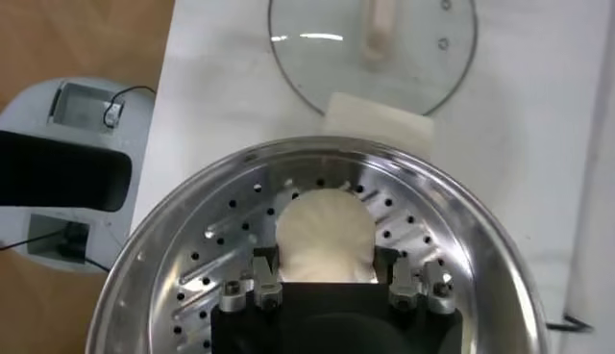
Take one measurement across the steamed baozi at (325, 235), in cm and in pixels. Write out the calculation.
Actual span: about 7.2 cm
Edges: (276, 235), (375, 235)
Apparent span = 375 - 276 = 99 px
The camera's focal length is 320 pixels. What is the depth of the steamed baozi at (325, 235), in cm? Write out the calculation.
Distance = focal length * actual span / apparent span = 320 * 7.2 / 99 = 23.3 cm
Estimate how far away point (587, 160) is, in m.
0.432
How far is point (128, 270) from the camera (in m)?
0.199
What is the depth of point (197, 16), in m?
0.418
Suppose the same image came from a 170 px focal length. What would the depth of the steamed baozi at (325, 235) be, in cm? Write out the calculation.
Distance = focal length * actual span / apparent span = 170 * 7.2 / 99 = 12.4 cm
